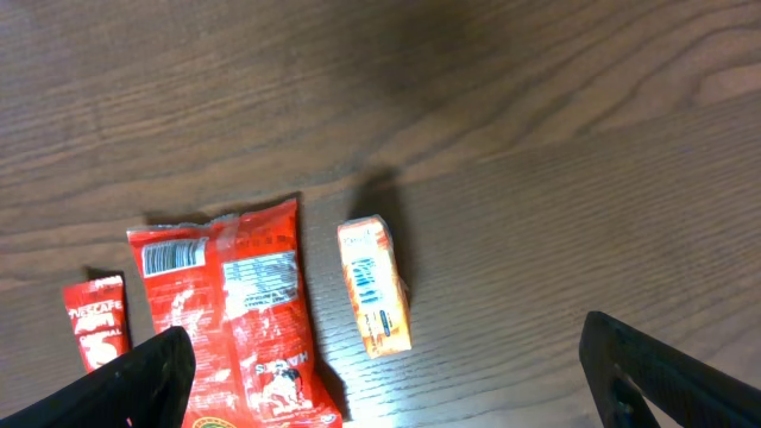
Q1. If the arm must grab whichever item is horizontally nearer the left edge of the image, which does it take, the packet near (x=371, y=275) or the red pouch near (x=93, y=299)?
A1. The red pouch

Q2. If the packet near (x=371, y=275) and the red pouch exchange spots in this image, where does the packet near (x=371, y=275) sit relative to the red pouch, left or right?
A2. Left

